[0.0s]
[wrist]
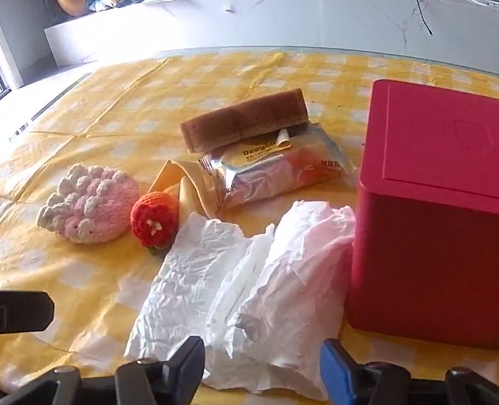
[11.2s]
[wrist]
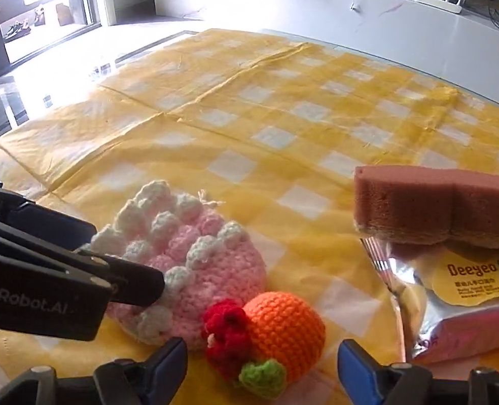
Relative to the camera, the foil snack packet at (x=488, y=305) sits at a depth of 153 mm.
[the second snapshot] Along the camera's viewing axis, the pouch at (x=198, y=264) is 186 mm out.
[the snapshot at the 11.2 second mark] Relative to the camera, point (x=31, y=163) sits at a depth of 316 mm.
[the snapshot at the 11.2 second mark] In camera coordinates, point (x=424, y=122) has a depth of 341 mm.
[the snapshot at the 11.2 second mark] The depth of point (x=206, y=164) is 295 mm.
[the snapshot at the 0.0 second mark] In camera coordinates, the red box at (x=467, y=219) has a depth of 147 mm.
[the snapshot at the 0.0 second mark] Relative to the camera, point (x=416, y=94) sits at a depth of 214 mm.
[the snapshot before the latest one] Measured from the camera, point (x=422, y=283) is 182 mm away.
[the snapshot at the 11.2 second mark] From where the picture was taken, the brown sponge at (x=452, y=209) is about 182 mm away.
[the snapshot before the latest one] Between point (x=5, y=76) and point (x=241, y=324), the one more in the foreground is point (x=241, y=324).
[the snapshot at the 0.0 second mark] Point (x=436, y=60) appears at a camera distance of 1491 mm.
